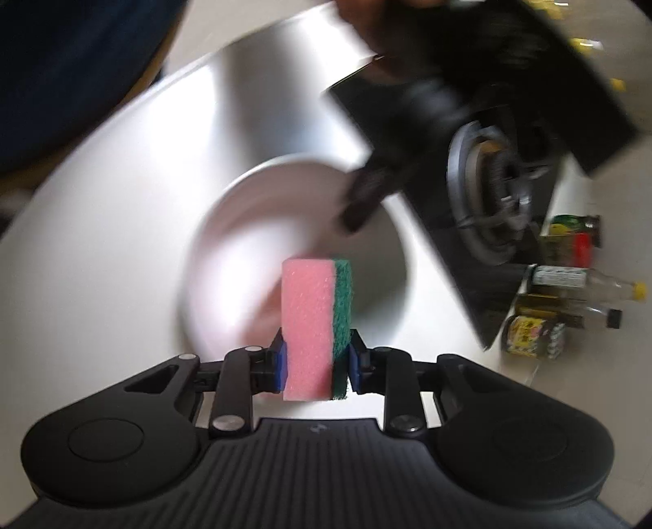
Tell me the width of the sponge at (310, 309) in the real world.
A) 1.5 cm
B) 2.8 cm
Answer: B
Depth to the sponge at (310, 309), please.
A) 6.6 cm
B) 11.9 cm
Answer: B
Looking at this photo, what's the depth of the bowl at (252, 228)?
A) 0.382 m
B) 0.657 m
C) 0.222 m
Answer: C
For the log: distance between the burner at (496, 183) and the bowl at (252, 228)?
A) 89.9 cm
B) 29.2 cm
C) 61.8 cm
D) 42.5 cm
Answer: B
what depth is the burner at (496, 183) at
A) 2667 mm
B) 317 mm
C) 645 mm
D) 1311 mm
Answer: B
